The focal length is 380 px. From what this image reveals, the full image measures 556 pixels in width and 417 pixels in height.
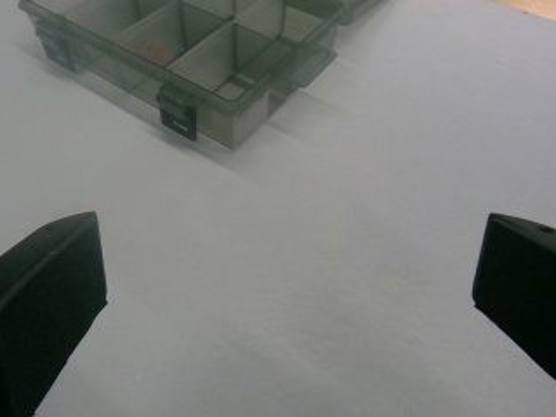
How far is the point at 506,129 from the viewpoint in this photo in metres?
0.264

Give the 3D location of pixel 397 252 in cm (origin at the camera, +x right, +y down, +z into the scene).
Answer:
(6.3, 2.4, 20.6)

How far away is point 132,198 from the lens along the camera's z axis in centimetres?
21.2

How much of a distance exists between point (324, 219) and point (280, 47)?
113mm

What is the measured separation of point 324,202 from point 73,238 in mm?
162

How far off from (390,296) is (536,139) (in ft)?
0.527

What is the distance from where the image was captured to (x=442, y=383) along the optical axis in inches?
6.75

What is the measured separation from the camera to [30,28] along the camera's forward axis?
0.969ft

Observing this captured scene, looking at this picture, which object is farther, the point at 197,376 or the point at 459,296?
the point at 459,296

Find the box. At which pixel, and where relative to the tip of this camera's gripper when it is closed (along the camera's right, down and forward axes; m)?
[231,122], offset (-0.027, -0.055, 0.098)

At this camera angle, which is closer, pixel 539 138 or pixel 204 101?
pixel 204 101

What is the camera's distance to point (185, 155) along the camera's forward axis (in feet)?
0.761

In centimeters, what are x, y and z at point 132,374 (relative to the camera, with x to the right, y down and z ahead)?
(-6.4, 7.3, 16.2)

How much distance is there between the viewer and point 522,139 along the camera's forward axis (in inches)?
10.21

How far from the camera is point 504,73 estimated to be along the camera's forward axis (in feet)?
0.977

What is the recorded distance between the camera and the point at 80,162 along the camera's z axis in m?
0.224

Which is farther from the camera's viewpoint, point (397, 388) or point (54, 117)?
point (54, 117)

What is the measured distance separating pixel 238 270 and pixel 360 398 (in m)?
0.080
